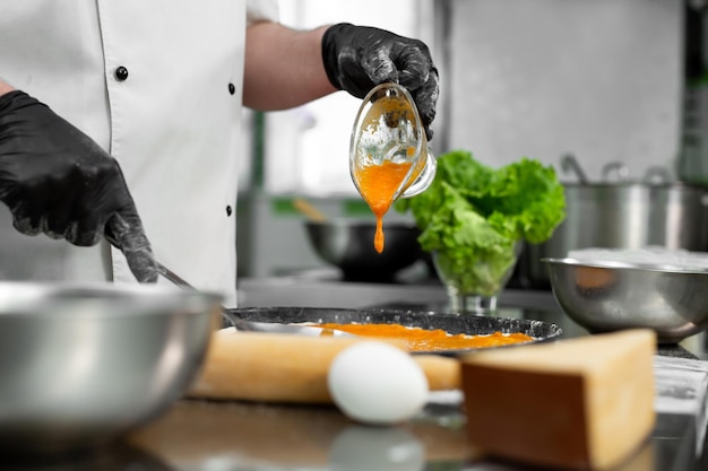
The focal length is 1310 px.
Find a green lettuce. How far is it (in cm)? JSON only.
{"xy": [485, 216], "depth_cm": 153.8}
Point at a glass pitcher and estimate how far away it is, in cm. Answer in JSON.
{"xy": [389, 147], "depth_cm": 120.8}
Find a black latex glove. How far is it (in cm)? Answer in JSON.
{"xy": [380, 64], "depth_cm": 128.1}
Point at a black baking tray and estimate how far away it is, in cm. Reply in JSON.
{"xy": [403, 319], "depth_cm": 112.5}
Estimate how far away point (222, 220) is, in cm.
141.1
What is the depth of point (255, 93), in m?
1.56
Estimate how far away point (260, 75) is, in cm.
152.9
